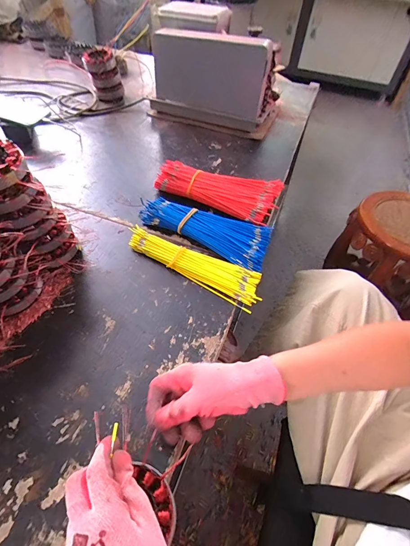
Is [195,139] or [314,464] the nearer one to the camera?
[314,464]

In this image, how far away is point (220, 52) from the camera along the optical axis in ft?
2.362

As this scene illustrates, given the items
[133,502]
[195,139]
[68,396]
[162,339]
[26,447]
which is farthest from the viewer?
[195,139]

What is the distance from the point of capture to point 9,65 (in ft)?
3.332

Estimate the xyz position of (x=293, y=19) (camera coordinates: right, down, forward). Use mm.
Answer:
(617, -1766, 2084)

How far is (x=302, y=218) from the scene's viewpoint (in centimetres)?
146.7

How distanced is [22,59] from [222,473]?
4.826ft

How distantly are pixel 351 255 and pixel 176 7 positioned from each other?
3.229ft

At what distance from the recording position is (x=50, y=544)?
0.287m

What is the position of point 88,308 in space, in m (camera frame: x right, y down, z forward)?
(-0.178, 0.055, 0.460)

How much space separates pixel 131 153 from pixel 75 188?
18.4 centimetres

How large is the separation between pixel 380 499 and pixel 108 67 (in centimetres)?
109.3

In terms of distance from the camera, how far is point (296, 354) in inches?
13.27

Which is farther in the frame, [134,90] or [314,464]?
[134,90]

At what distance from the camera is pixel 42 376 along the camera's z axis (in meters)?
0.393

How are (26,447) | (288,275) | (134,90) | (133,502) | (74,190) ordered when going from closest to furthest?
1. (133,502)
2. (26,447)
3. (74,190)
4. (134,90)
5. (288,275)

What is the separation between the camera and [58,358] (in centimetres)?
40.8

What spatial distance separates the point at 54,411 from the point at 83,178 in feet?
1.570

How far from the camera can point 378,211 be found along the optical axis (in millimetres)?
918

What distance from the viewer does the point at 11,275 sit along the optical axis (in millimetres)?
407

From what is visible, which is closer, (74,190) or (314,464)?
(314,464)

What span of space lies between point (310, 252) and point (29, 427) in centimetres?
120.3

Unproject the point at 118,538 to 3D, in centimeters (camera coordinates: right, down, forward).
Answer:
(-6.5, 19.9, 22.5)
